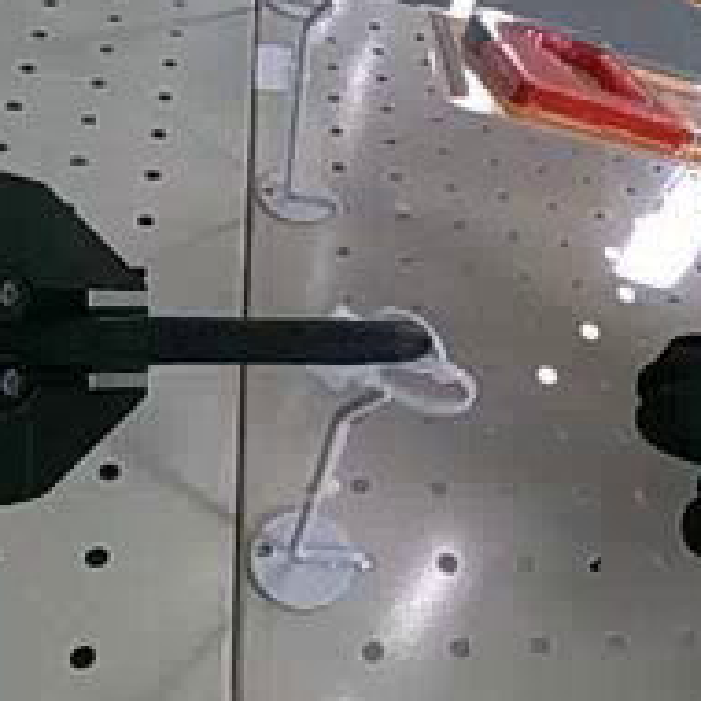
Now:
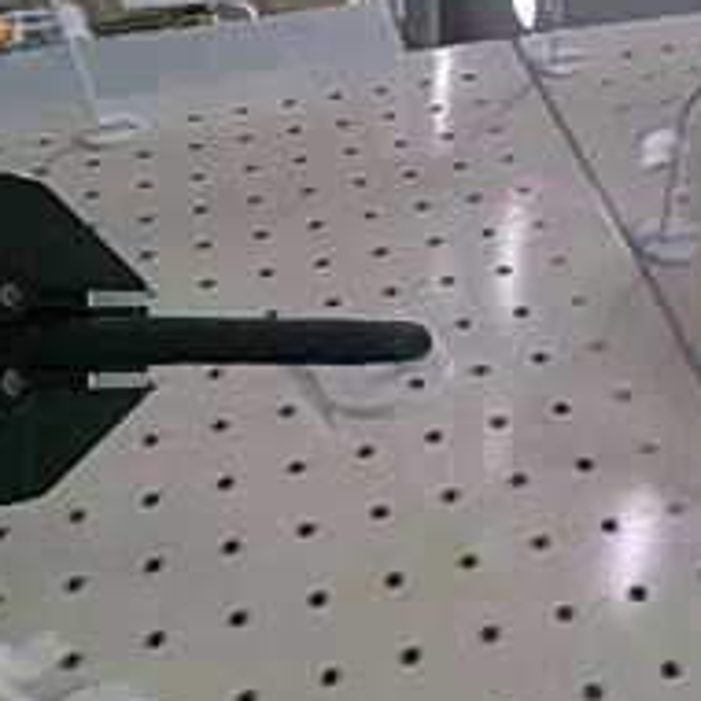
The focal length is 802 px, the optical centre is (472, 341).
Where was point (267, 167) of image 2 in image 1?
out of view
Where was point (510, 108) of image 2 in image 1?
[213, 22]
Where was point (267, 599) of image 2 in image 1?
out of view
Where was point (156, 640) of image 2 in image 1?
out of view
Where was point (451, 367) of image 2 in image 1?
out of view
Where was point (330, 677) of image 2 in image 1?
out of view
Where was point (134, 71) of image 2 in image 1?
out of view
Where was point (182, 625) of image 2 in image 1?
out of view
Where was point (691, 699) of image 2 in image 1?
out of view
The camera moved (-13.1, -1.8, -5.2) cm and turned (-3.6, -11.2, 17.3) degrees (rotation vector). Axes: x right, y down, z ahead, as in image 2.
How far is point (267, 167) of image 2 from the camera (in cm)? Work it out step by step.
Match in image 1: out of view, so can't triangulate
Depth by eye: about 45.4 cm
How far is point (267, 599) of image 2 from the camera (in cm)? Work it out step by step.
Match in image 1: out of view, so can't triangulate
Depth by eye: about 29.3 cm
